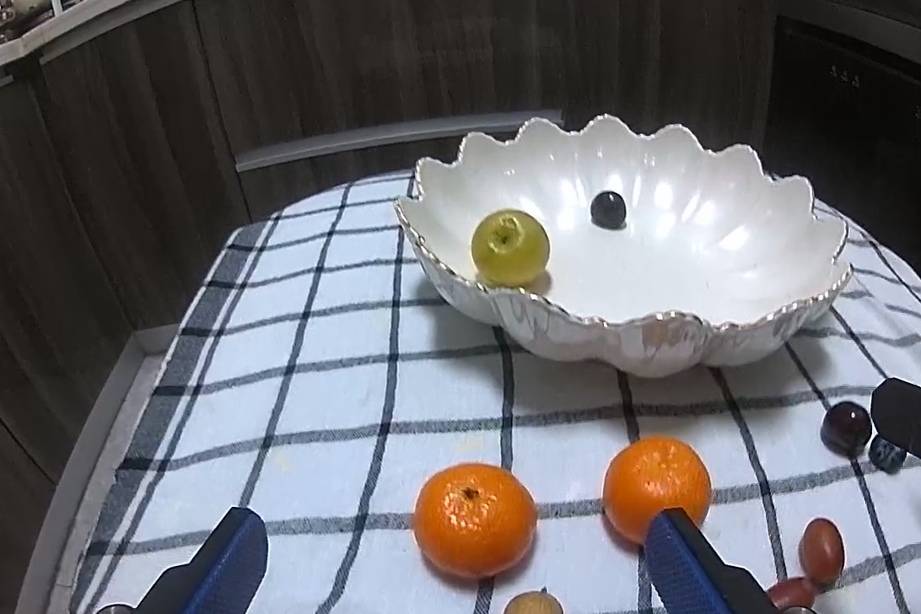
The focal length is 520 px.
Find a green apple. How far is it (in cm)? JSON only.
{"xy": [510, 247], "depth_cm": 29.6}
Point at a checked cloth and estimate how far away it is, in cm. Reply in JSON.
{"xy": [327, 389], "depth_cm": 28.1}
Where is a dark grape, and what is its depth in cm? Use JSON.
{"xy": [607, 209], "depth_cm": 36.3}
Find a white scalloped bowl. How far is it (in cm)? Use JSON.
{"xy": [639, 338], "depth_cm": 20.7}
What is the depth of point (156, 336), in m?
1.068
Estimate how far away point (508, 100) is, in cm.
79.4
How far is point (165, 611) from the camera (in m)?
0.069
